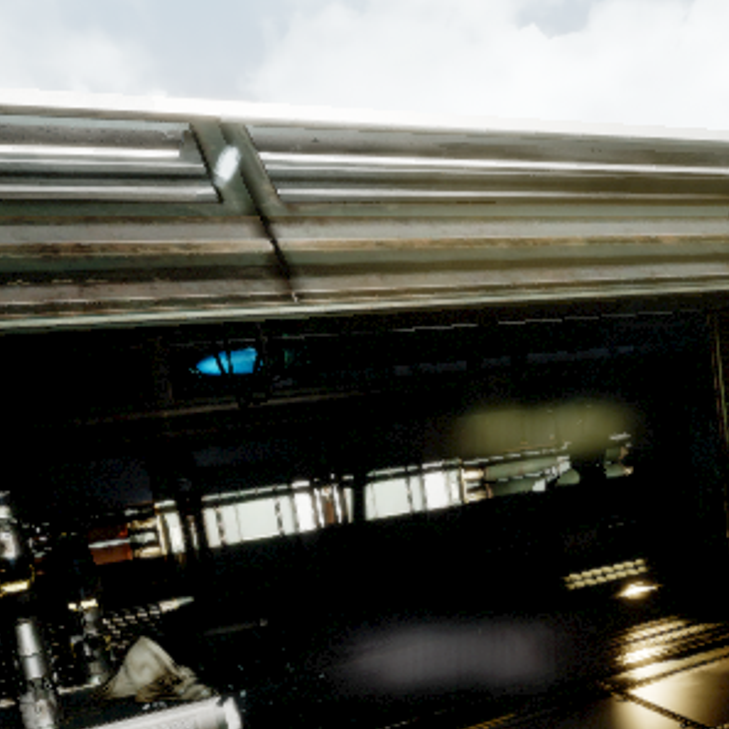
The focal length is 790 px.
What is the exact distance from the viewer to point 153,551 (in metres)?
9.98

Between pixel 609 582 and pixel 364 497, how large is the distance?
360 centimetres

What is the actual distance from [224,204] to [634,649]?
7646 millimetres

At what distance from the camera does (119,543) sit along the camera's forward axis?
1001cm

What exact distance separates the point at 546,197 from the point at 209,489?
6759 millimetres

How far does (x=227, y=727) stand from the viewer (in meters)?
7.81

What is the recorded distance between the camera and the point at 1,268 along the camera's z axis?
7.86 ft

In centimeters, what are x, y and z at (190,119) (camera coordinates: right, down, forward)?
(-60, -86, 332)

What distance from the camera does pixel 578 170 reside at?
4271 millimetres

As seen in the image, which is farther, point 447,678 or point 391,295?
point 447,678

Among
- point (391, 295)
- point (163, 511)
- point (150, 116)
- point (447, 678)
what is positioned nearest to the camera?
point (391, 295)

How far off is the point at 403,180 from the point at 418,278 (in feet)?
5.54

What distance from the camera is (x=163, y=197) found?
4162 millimetres

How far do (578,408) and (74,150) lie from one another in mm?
9597

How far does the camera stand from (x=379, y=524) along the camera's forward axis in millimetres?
10708

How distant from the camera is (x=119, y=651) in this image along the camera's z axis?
9.62m

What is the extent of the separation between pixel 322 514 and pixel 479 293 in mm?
8156

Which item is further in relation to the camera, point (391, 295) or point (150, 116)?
point (150, 116)

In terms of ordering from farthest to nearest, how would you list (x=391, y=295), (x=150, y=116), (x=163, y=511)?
(x=163, y=511) > (x=150, y=116) > (x=391, y=295)

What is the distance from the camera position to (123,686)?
8.89m

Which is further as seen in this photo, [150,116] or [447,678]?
[447,678]

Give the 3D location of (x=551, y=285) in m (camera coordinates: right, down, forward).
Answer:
(0.64, -0.26, 2.70)

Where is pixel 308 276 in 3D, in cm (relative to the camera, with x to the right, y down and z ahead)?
(-15, -24, 256)
